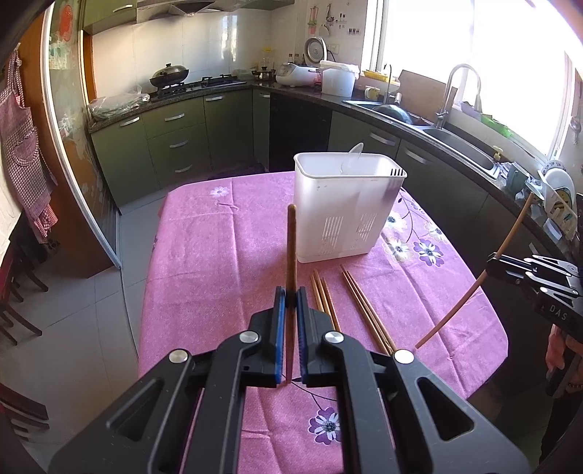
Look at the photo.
### Looking at this photo, what's the depth of the white slotted utensil holder located at <348, 203>? No need to be exact.
27 cm

### Which sits closer to the camera, the brown chopstick located at <291, 248> or the wok located at <170, 74>, in this frame?
the brown chopstick

### If you stretched a string from the sink located at <462, 145> straight to point <373, 67>, how long would it be? No need to be exact.
94 cm

### How far off is the pink flowered tablecloth located at <218, 255> from whoever took this picture? No need to be exact.
35 cm

### Please report the distance between the lens and the sink located at <462, 145>. No need to be exact.
81 cm

### Estimate depth: point <328, 97>. No need to be exact.
105 cm

### i need the depth for point <243, 121>
No need to be exact.
164 cm

